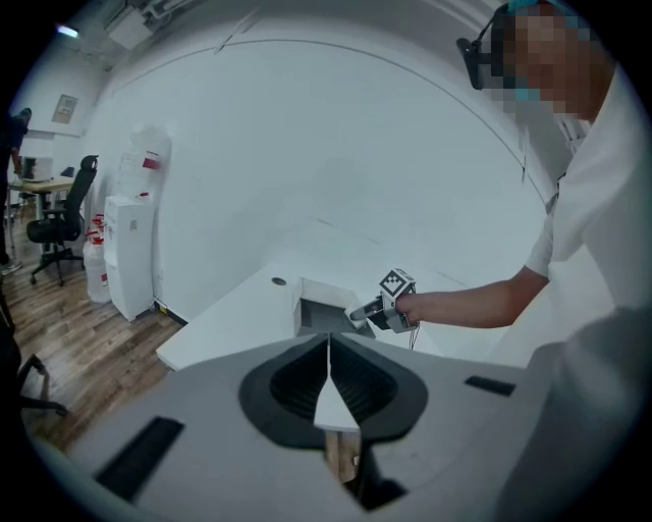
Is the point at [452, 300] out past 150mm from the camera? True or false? True
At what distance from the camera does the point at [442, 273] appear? 73.2cm
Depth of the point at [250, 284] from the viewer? 52.6cm
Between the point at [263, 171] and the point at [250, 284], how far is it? 51.4cm
